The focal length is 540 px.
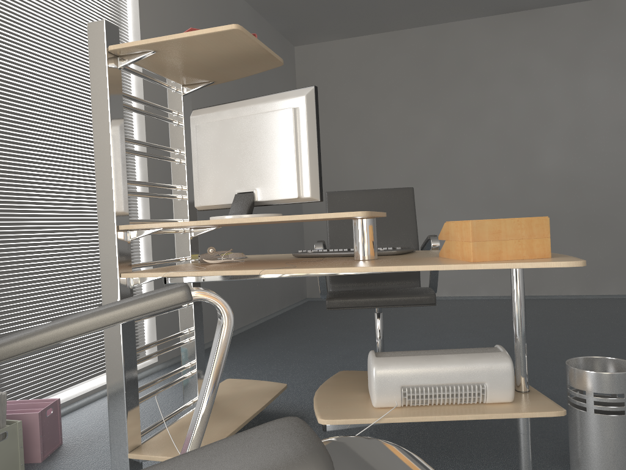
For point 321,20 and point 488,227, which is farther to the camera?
point 321,20

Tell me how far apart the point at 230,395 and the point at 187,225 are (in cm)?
99

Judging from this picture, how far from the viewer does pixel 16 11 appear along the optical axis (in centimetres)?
259

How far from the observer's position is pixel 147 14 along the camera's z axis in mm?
3513

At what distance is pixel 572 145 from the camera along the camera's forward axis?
18.1ft

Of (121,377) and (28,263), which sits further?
(28,263)

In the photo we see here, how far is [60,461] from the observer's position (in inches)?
82.4

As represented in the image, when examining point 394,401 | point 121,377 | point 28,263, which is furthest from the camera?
point 28,263

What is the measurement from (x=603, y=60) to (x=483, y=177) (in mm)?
1607

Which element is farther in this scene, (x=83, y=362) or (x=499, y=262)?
(x=83, y=362)

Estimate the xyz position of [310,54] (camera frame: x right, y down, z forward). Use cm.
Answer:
(-2, -210, 632)

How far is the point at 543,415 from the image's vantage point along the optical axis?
1.58m

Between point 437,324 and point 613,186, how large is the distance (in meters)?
2.49

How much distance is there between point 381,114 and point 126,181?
4624 mm

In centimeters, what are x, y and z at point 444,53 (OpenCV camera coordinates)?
(143, -196, 587)

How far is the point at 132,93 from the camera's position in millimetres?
3456

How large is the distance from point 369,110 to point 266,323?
8.93 feet

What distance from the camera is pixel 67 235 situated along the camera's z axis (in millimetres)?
2841

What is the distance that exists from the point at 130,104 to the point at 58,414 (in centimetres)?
196

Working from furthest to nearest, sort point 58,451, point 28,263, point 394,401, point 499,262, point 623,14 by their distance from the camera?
point 623,14
point 28,263
point 58,451
point 394,401
point 499,262

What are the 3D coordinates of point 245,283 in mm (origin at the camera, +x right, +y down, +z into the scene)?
(-595, 422, 4773)

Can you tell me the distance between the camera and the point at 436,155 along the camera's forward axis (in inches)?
233

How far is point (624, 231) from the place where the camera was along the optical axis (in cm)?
541
